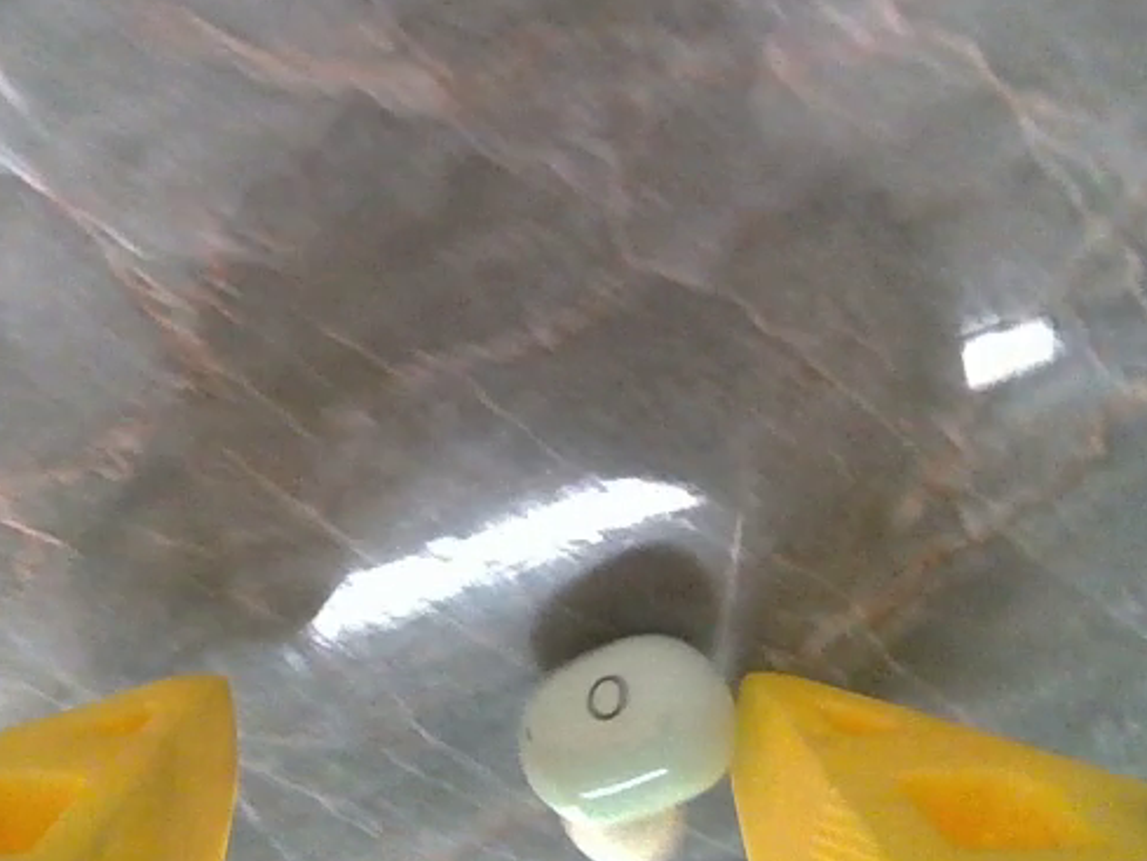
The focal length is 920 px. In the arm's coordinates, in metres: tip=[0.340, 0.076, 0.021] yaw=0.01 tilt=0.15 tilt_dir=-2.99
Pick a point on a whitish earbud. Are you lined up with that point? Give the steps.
Whitish earbud: pixel (625, 737)
Spot straight below the gripper: (491, 680)
Gap right in the image ≈ 0.014 m
Gap up in the image ≈ 0.004 m
Image right, in the arm's axes = (cos(yaw), sin(yaw)) = (cos(0.01), sin(0.01)) = (1.000, 0.010)
Image up, in the arm's axes = (-sin(yaw), cos(yaw)) = (-0.010, 1.000)
Move = gap right · image right + gap up · image up = 0.014 · (1.000, 0.010) + 0.004 · (-0.010, 1.000) = (0.014, 0.004) m
New position = tip + move = (0.340, 0.076) + (0.014, 0.004) = (0.354, 0.080) m
Length of the move = √(0.014² + 0.004²) = 0.015 m
Lined up (within 0.02 m)? 0.015 < 0.02, so yes
